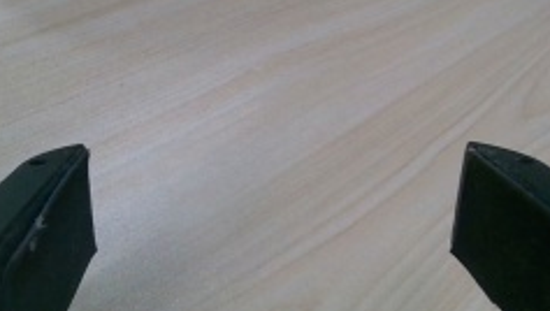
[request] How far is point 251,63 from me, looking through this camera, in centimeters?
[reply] Estimated at 18.8 centimeters.
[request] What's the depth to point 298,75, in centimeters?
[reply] Its depth is about 19.4 centimeters.
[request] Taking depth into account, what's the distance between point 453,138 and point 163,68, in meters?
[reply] I'd say 0.118 meters.
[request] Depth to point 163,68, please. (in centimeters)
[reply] Approximately 17.2 centimeters.
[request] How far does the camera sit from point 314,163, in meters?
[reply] That's 0.177 meters.
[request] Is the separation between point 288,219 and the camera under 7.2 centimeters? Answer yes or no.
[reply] no
